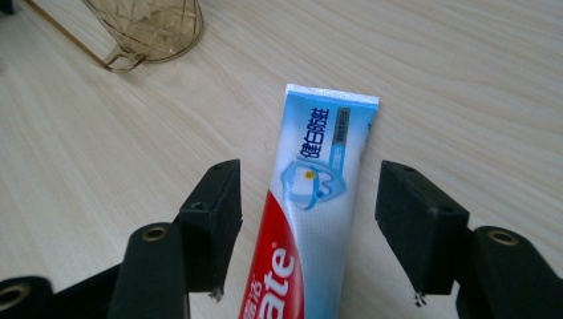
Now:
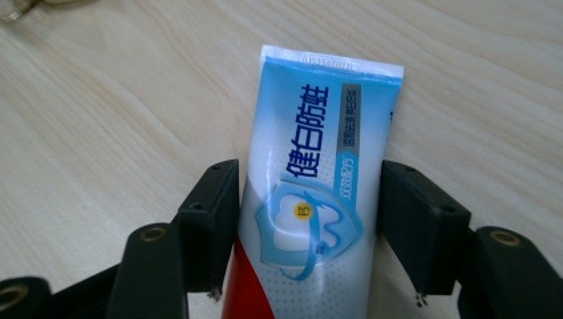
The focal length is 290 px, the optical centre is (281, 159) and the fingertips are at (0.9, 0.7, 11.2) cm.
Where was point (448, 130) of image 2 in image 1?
[410, 138]
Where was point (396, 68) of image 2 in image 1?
[374, 98]
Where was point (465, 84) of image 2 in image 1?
[422, 109]
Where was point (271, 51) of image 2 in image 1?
[292, 87]
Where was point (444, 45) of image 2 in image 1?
[408, 85]
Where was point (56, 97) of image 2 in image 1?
[149, 117]
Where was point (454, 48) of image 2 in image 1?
[415, 86]
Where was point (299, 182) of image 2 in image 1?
[308, 160]
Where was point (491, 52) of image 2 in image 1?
[441, 89]
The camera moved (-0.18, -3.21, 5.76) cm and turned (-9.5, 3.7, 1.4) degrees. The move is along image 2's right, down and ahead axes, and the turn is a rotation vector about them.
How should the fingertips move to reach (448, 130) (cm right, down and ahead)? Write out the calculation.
In image 1: (410, 138)
Lens distortion: small
Without the rotation = (410, 138) rotated by (9.5, -3.7, -1.4) degrees = (390, 87)
Parallax in x = 390 − 448 = -58 px
Pixels from centre = 390 − 281 = 109 px
Depth = (focal length × move right − pixels from centre × move ahead) / parallax = (290 × (-0.18) − 109 × 5.76) / (-58) = (-52.2 − 627.84) / (-58) = -680.04 / (-58) = 11.7 cm
Right of the camera = (x − centre x) × depth / focal length = (448 − 281) × 11.7 / 290 = 6.7 cm
Down from the camera = (y − centre y) × depth / focal length = (130 − 159) × 11.7 / 290 = -1.2 cm
From the fingertips = (right, down, depth) − fingertips = (6.7, -1.2, 11.7) − (0.9, 0.7, 11.2) = (5.8, -1.9, 0.5) cm
Is that point where the fingertips would close? no
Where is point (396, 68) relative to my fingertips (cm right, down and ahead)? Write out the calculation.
In image 1: (374, 98)
Lens distortion: small
Without the rotation = (374, 98) rotated by (9.5, -3.7, -1.4) degrees = (356, 45)
Parallax in x = 356 − 396 = -40 px
Pixels from centre = 356 − 281 = 75 px
Depth = (focal length × move right − pixels from centre × move ahead) / parallax = (290 × (-0.18) − 75 × 5.76) / (-40) = (-52.2 − 432) / (-40) = -484.2 / (-40) = 12.1 cm
Right of the camera = (x − centre x) × depth / focal length = (396 − 281) × 12.1 / 290 = 4.8 cm
Down from the camera = (y − centre y) × depth / focal length = (68 − 159) × 12.1 / 290 = -3.8 cm
From the fingertips = (right, down, depth) − fingertips = (4.8, -3.8, 12.1) − (0.9, 0.7, 11.2) = (3.9, -4.5, 0.9) cm
Is that point where the fingertips would close? no
